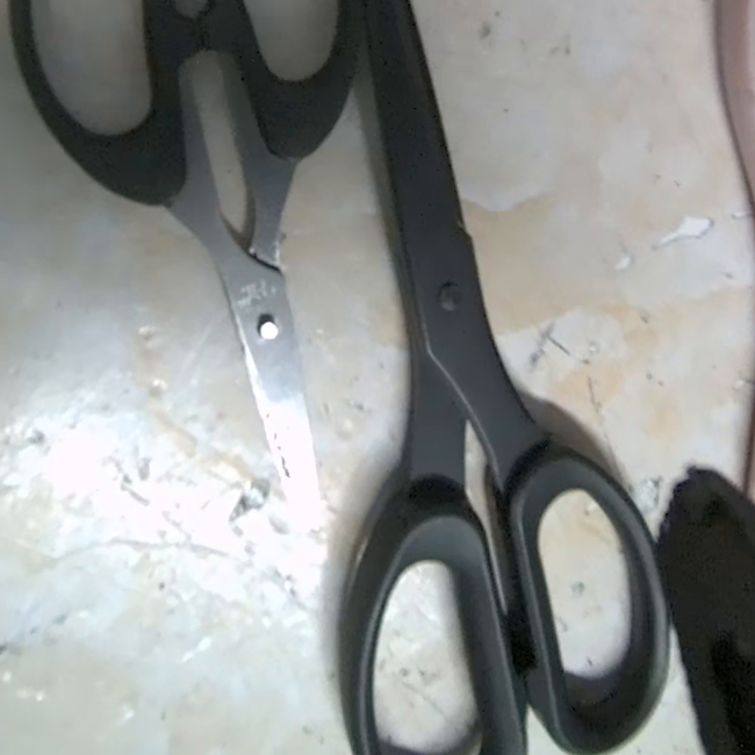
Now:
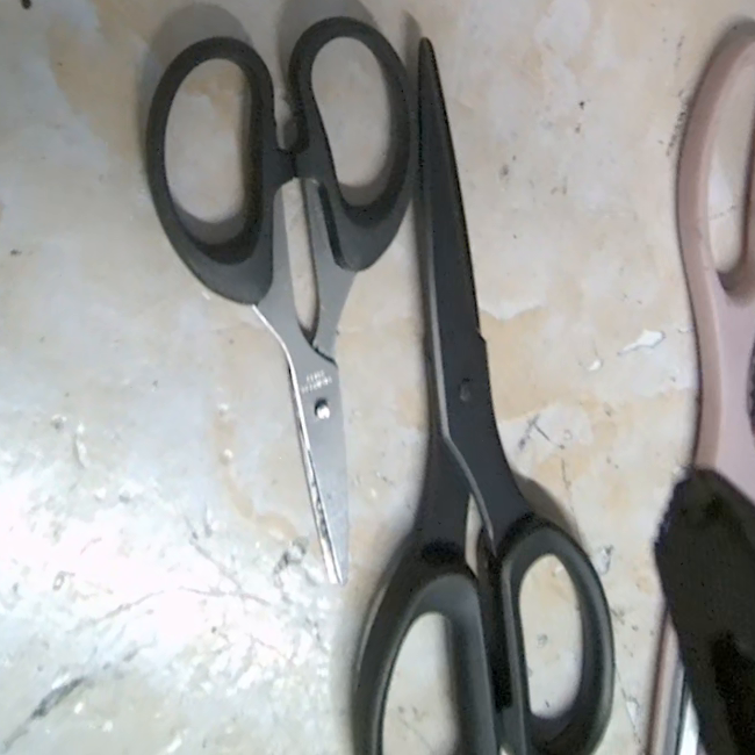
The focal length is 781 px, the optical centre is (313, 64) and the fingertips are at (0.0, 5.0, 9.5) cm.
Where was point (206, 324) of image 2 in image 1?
[115, 233]
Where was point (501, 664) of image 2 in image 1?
[519, 620]
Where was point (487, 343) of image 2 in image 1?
[474, 242]
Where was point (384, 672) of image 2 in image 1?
[369, 631]
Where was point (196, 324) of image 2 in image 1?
[103, 233]
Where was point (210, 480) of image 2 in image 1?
[140, 415]
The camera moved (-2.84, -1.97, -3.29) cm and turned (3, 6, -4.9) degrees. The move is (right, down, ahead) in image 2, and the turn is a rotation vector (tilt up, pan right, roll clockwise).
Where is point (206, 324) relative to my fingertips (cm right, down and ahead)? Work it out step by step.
Match in image 1: (115, 233)
Lens distortion: small
With the camera's turn undone = (115, 233) rotated by (-3, -6, 4.9) degrees = (6, 261)
Disparity in x = 6 − 206 = -200 px
Pixels from centre = 6 − 313 = -307 px
Depth = (focal length × move right − pixels from centre × move ahead) / disparity = (781 × (-2.84) − (-307) × (-3.29)) / (-200) = (-2218.04 − 1010.03) / (-200) = -3228.07 / (-200) = 16.1 cm
Right of the camera ≈ -2.2 cm
Down from the camera ≈ 5.0 cm
Offset = (right, down, depth) − fingertips = (-2.2, 5.0, 16.1) − (0.0, 5.0, 9.5) = (-2.2, 0.0, 6.6) cm
Between the fingers? no
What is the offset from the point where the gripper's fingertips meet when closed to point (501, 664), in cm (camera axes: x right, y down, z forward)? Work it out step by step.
Match in image 1: (519, 620)
Lens distortion: small
With the camera's turn undone = (519, 620) rotated by (-3, -6, 4.9) degrees = (390, 685)
Disparity in x = 390 − 501 = -111 px
Pixels from centre = 390 − 313 = 77 px
Depth = (focal length × move right − pixels from centre × move ahead) / disparity = (781 × (-2.84) − 77 × (-3.29)) / (-111) = (-2218.04 − (-253.33)) / (-111) = -1964.71 / (-111) = 17.7 cm
Right of the camera ≈ 4.3 cm
Down from the camera ≈ 12.8 cm
Offset = (right, down, depth) − fingertips = (4.3, 12.8, 17.7) − (0.0, 5.0, 9.5) = (4.3, 7.8, 8.2) cm
Between the fingers? no
